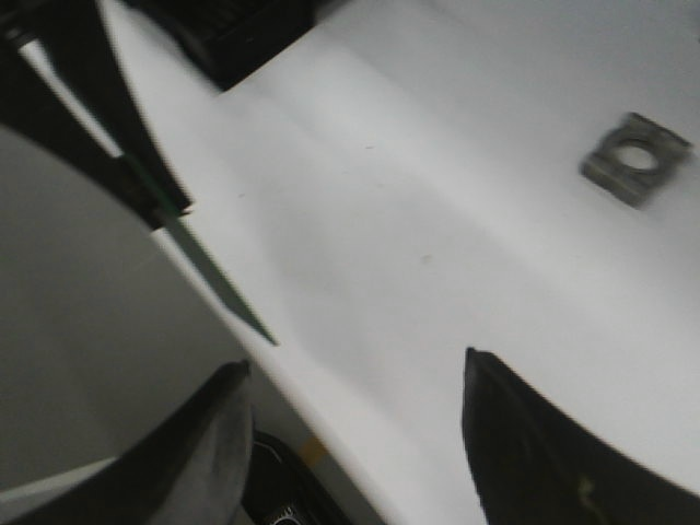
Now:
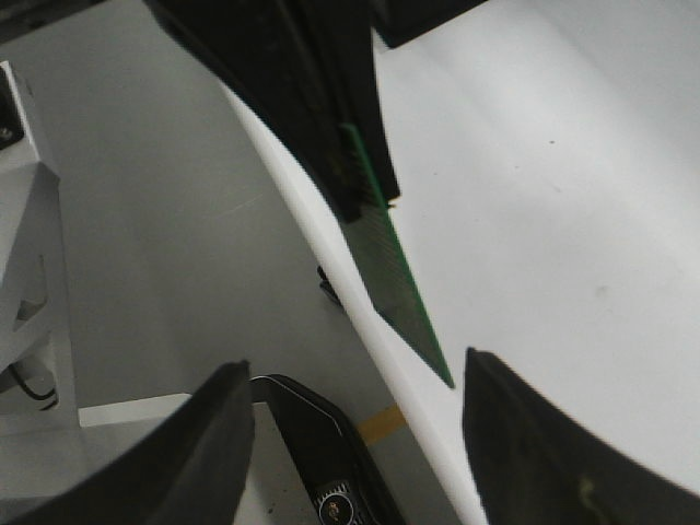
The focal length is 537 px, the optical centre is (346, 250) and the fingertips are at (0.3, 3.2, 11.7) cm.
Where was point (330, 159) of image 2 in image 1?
[122, 183]
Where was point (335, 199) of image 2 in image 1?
[139, 214]
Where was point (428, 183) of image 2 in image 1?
[272, 198]
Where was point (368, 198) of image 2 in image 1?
[163, 209]
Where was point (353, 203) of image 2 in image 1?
[155, 215]
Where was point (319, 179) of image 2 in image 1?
[120, 200]
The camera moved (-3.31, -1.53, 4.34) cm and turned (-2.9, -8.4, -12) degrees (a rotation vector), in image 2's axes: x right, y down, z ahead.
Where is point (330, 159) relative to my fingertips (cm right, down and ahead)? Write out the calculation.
Same point in image 1: (122, 183)
Lens distortion: small
Without the rotation = (122, 183) rotated by (2.9, 8.4, 12) degrees = (228, 123)
Parallax in x = 228 - 330 = -102 px
Pixels from centre = 228 - 346 = -118 px
Depth = (focal length * move right - pixels from centre * move ahead) / parallax = (537 * (-3.31) - (-118) * 4.34) / (-102) = (-1777.47 - (-512.12)) / (-102) = -1265.35 / (-102) = 12.4 cm
Right of the camera = (x - centre x) * depth / focal length = (330 - 346) * 12.4 / 537 = -0.4 cm
Down from the camera = (y - centre y) * depth / focal length = (159 - 250) * 12.4 / 537 = -2.1 cm
Offset = (right, down, depth) - fingertips = (-0.4, -2.1, 12.4) - (0.3, 3.2, 11.7) = (-0.7, -5.3, 0.7) cm
Between the fingers? no
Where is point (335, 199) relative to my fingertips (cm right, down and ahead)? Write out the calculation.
Same point in image 1: (139, 214)
Lens distortion: small
Without the rotation = (139, 214) rotated by (2.9, 8.4, 12) degrees = (238, 156)
Parallax in x = 238 - 335 = -97 px
Pixels from centre = 238 - 346 = -108 px
Depth = (focal length * move right - pixels from centre * move ahead) / parallax = (537 * (-3.31) - (-108) * 4.34) / (-97) = (-1777.47 - (-468.72)) / (-97) = -1308.75 / (-97) = 13.5 cm
Right of the camera = (x - centre x) * depth / focal length = (335 - 346) * 13.5 / 537 = -0.3 cm
Down from the camera = (y - centre y) * depth / focal length = (199 - 250) * 13.5 / 537 = -1.3 cm
Offset = (right, down, depth) - fingertips = (-0.3, -1.3, 13.5) - (0.3, 3.2, 11.7) = (-0.6, -4.5, 1.8) cm
Between the fingers? no
